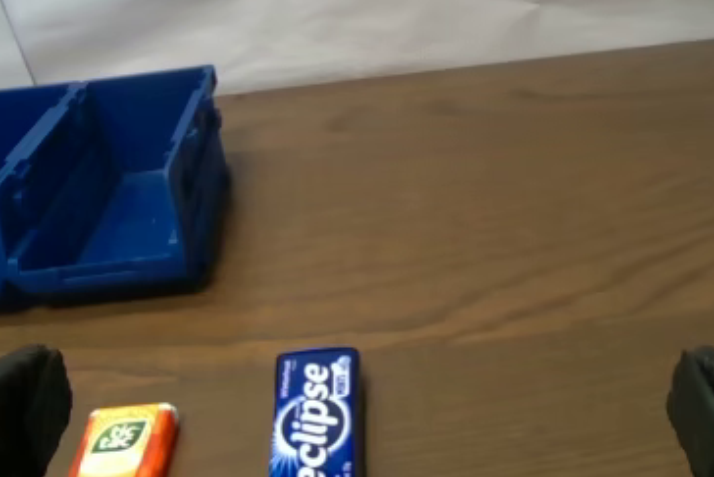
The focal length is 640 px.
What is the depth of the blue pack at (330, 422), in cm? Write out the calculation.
Real size ~ 3.7 cm
Endpoints: (275, 422), (363, 422)
Apparent size = 363 - 275 = 88 px
Depth = focal length * real size / apparent size = 640 * 3.7 / 88 = 26.9 cm
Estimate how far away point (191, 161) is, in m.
0.383
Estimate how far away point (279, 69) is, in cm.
61.1
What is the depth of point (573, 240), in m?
0.386
